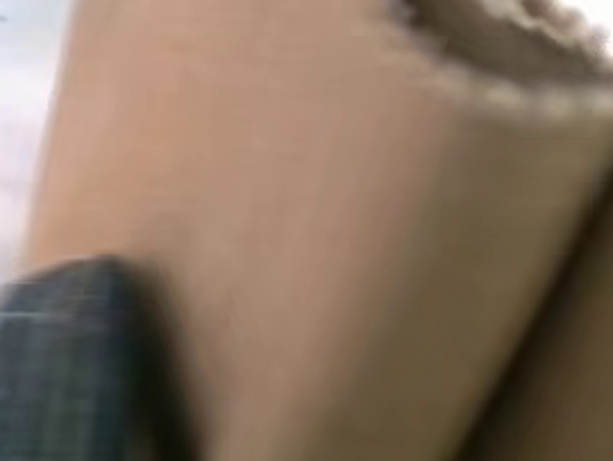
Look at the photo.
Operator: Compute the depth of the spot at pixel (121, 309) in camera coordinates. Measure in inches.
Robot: 2.9
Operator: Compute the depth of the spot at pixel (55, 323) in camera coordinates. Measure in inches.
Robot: 2.7
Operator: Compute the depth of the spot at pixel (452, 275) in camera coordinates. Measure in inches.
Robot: 2.2
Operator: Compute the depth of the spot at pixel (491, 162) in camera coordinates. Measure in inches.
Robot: 2.1
